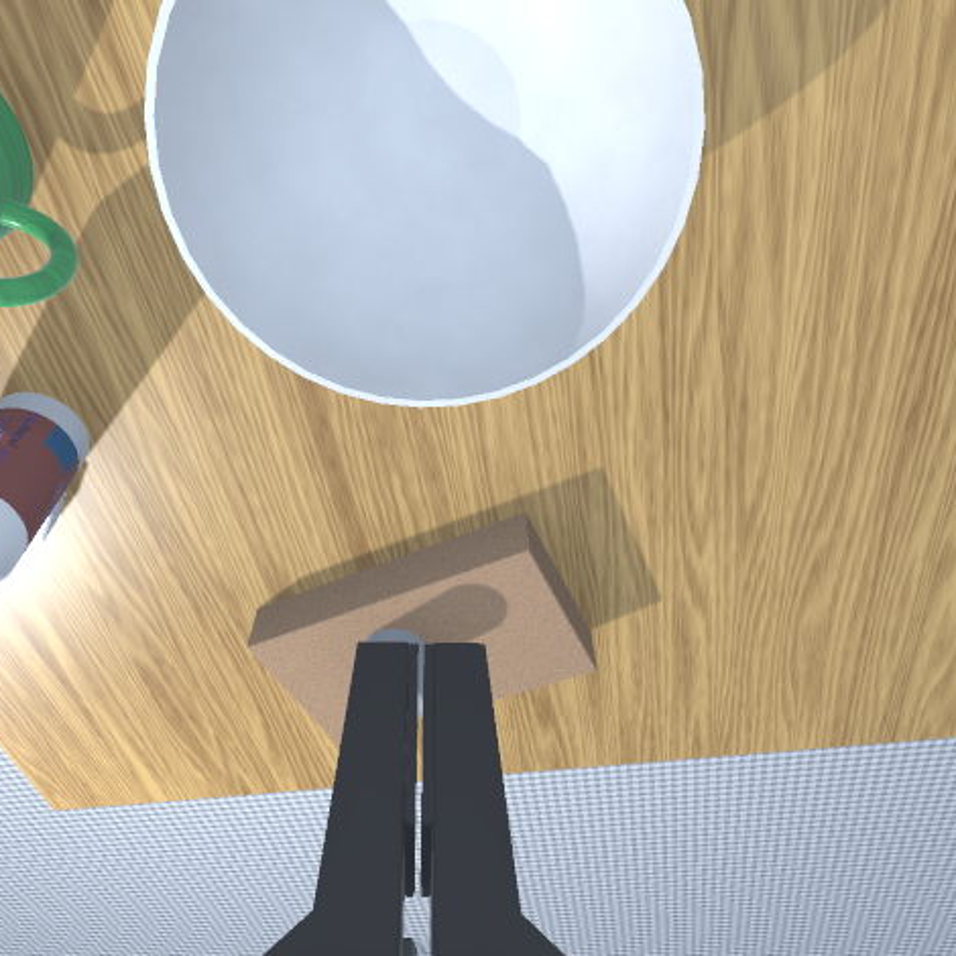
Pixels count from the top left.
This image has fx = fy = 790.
fingertips → the box located at (432, 603) (centimetres): 30.7
point (9, 17) lateral displacement relative to the gripper (centimetres; positive means right): -15.5
gripper lateral delta to point (483, 497) (centimetres; count right as positive): 2.9
remaining TCP advance to the bowl located at (426, 180) (centimetres): 25.2
axial distance tip to point (501, 163) (centimetres): 25.2
